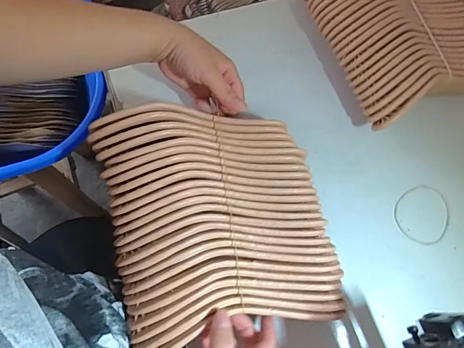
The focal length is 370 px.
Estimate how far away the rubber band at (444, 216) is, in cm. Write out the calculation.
Edge pixels: (422, 185), (422, 245)
Physical span ~ 7.6 cm
Span in the image = 245 - 185 = 60 px
Depth = focal length * physical span / span in the image = 370 * 7.6 / 60 = 46.9 cm
